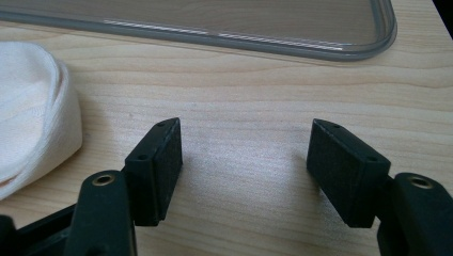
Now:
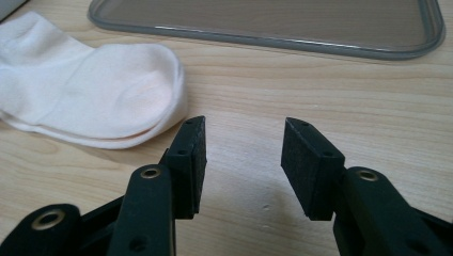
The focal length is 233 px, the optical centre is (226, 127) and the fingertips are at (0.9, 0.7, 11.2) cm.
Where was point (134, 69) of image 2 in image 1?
[7, 80]
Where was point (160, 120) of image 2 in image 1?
[28, 161]
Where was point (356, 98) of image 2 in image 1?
[303, 111]
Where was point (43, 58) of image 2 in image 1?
out of view
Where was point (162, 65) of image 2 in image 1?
[46, 75]
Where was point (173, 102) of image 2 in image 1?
[47, 133]
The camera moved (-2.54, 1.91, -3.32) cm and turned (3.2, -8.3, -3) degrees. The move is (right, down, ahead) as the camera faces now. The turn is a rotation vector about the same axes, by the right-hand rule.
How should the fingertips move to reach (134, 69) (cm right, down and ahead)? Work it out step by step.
Same point in image 1: (7, 80)
Lens distortion: small
Without the rotation = (7, 80) rotated by (-3.2, 8.3, 3) degrees = (67, 89)
Parallax in x = 67 - 134 = -67 px
Pixels from centre = 67 - 226 = -159 px
Depth = (focal length × move right - pixels from centre × move ahead) / parallax = (233 × (-2.54) - (-159) × (-3.32)) / (-67) = (-591.82 - 527.88) / (-67) = -1119.7 / (-67) = 16.7 cm
Right of the camera = (x - centre x) × depth / focal length = (134 - 226) × 16.7 / 233 = -6.6 cm
Down from the camera = (y - centre y) × depth / focal length = (69 - 127) × 16.7 / 233 = -4.2 cm
Offset = (right, down, depth) - fingertips = (-6.6, -4.2, 16.7) - (0.9, 0.7, 11.2) = (-7.5, -4.9, 5.5) cm
Between the fingers? no
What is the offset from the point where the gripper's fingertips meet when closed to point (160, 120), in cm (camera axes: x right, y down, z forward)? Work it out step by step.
Same point in image 1: (28, 161)
Lens distortion: small
Without the rotation = (28, 161) rotated by (-3.2, 8.3, 3) degrees = (77, 162)
Parallax in x = 77 - 160 = -83 px
Pixels from centre = 77 - 226 = -149 px
Depth = (focal length × move right - pixels from centre × move ahead) / parallax = (233 × (-2.54) - (-149) × (-3.32)) / (-83) = (-591.82 - 494.68) / (-83) = -1086.5 / (-83) = 13.1 cm
Right of the camera = (x - centre x) × depth / focal length = (160 - 226) × 13.1 / 233 = -3.7 cm
Down from the camera = (y - centre y) × depth / focal length = (120 - 127) × 13.1 / 233 = -0.4 cm
Offset = (right, down, depth) - fingertips = (-3.7, -0.4, 13.1) - (0.9, 0.7, 11.2) = (-4.6, -1.1, 1.9) cm
Between the fingers? no
